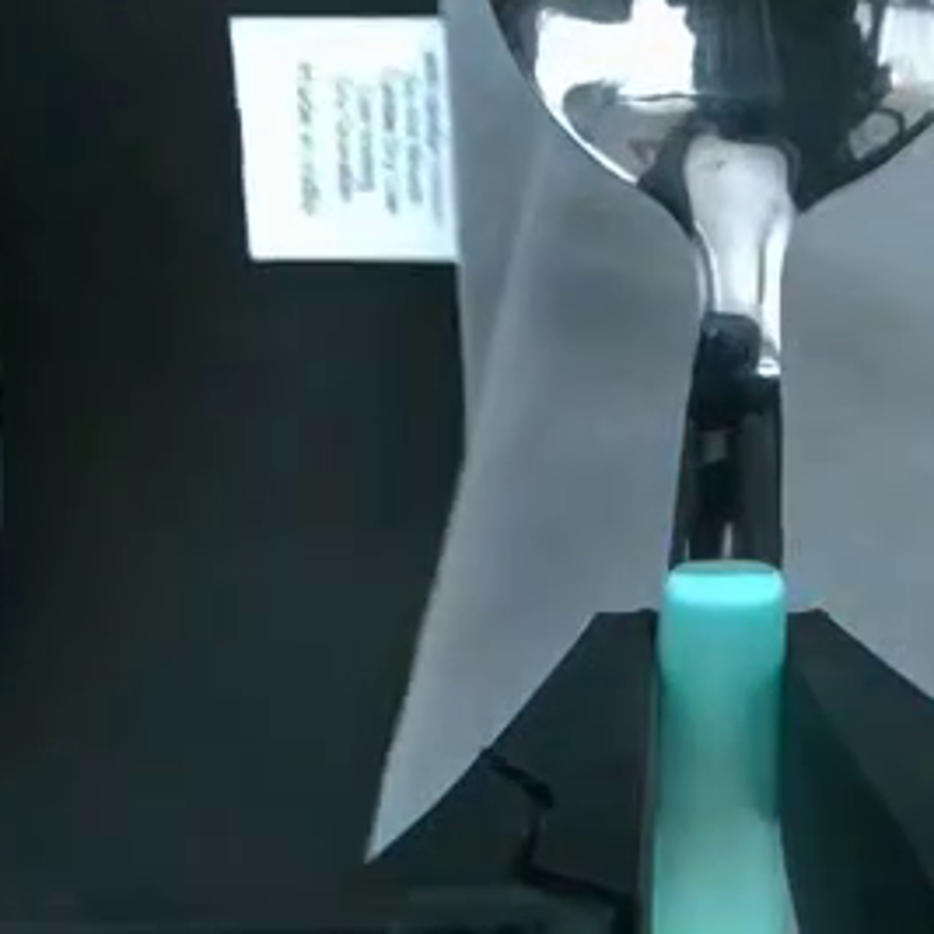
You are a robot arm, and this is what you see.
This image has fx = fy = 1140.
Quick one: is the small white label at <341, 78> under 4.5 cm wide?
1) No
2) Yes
2) Yes

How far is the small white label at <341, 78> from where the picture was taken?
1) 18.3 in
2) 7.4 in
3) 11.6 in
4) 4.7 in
4) 4.7 in

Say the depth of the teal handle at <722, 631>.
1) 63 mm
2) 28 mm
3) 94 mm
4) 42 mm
3) 94 mm

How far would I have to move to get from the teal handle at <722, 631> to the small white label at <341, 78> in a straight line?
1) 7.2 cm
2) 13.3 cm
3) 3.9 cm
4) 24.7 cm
1) 7.2 cm

